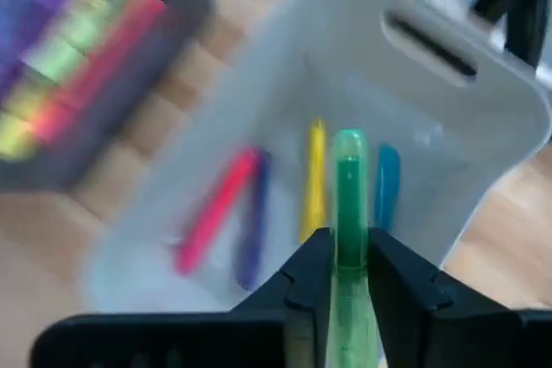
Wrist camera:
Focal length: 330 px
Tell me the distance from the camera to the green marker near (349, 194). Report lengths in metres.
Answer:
0.094 m from the camera.
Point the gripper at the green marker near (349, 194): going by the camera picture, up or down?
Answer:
Up, in its own frame.
